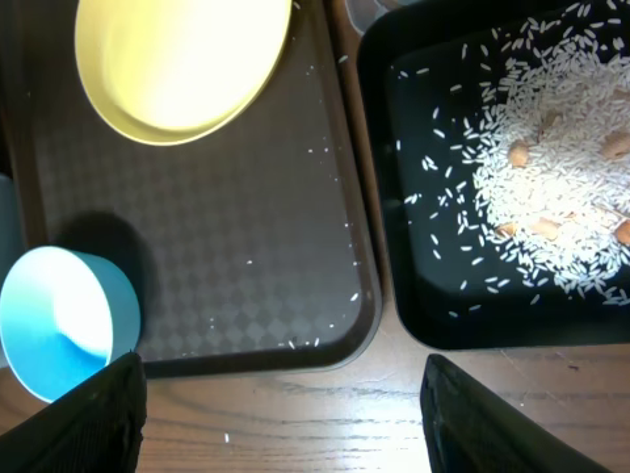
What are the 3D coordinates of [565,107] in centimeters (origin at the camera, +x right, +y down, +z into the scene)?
(13.6, -7.1, 24.3)

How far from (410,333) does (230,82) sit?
0.208 m

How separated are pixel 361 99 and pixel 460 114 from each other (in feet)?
0.200

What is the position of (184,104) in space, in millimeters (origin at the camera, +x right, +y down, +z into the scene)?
(-99, -99, 313)

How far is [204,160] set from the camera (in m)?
0.312

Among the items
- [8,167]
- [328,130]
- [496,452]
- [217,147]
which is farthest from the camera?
[8,167]

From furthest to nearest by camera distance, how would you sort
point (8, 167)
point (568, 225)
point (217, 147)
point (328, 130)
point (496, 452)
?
point (8, 167)
point (217, 147)
point (328, 130)
point (568, 225)
point (496, 452)

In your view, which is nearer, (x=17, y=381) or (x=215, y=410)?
(x=215, y=410)

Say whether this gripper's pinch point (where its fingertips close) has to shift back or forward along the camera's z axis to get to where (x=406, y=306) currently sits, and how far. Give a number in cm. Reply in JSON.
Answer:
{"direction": "forward", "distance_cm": 16.9}

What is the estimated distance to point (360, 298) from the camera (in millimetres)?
280

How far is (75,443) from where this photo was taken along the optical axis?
0.206ft

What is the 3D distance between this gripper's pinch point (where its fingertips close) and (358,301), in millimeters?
190

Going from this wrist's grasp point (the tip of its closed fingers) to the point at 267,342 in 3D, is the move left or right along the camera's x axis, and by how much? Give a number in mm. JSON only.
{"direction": "left", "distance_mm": 26}

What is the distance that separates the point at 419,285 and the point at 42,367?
0.289 meters

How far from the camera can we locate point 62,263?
0.337m

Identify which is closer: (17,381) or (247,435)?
(247,435)

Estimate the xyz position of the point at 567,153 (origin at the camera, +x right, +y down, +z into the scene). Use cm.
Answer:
(13.7, -4.6, 24.4)

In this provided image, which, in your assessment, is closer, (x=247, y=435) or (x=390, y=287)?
(x=390, y=287)

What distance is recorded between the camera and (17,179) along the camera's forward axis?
36.9 cm

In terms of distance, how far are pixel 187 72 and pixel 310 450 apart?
0.940 ft

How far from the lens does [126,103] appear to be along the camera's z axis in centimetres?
32.6

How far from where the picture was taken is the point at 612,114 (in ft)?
0.777

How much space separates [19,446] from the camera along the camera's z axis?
5.7 cm

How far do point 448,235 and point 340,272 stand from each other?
0.231ft

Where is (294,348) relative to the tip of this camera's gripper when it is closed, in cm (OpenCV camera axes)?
(-0.6, 4.3, 20.0)

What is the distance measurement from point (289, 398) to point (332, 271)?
0.317ft

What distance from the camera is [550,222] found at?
0.247m
